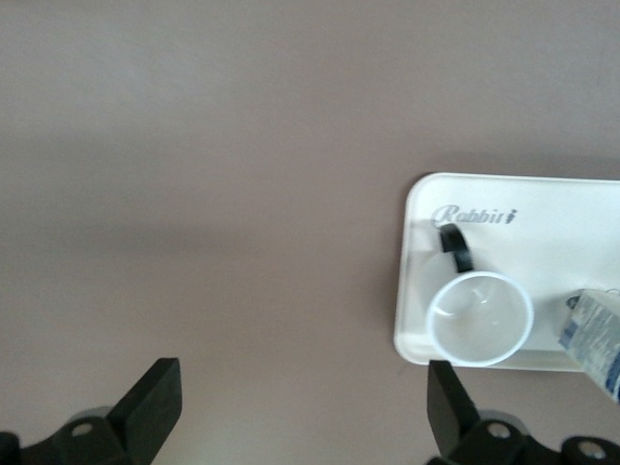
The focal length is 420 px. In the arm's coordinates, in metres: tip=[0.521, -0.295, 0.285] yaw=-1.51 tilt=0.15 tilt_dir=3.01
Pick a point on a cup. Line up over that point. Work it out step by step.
Cup: at (479, 317)
Spot straight below the gripper: (328, 218)
Gap right in the picture ≈ 0.164 m
Gap up in the picture ≈ -0.111 m
Picture right, in the arm's axes = (cos(yaw), sin(yaw)) = (cos(-1.51), sin(-1.51)) = (0.061, -0.998)
Picture up, in the arm's axes = (-sin(yaw), cos(yaw)) = (0.998, 0.061)
Move = gap right × picture right + gap up × picture up = 0.164 × (0.061, -0.998) + (-0.111) × (0.998, 0.061) = (-0.101, -0.170) m
Target = tip + move = (0.521, -0.295) + (-0.101, -0.170) = (0.420, -0.465) m
Distance to move = √((-0.101)² + (-0.170)²) = 0.198 m
Already lined up (within 0.02 m)? 0.198 ≥ 0.02, so no
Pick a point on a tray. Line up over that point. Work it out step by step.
Tray: at (563, 236)
Spot straight below the gripper: (328, 218)
Gap right in the picture ≈ 0.248 m
Gap up in the picture ≈ -0.023 m
Picture right, in the arm's axes = (cos(yaw), sin(yaw)) = (cos(-1.51), sin(-1.51)) = (0.061, -0.998)
Picture up, in the arm's axes = (-sin(yaw), cos(yaw)) = (0.998, 0.061)
Move = gap right × picture right + gap up × picture up = 0.248 × (0.061, -0.998) + (-0.023) × (0.998, 0.061) = (-0.008, -0.249) m
Target = tip + move = (0.521, -0.295) + (-0.008, -0.249) = (0.513, -0.544) m
Distance to move = √((-0.008)² + (-0.249)²) = 0.249 m
Already lined up (within 0.02 m)? 0.249 ≥ 0.02, so no
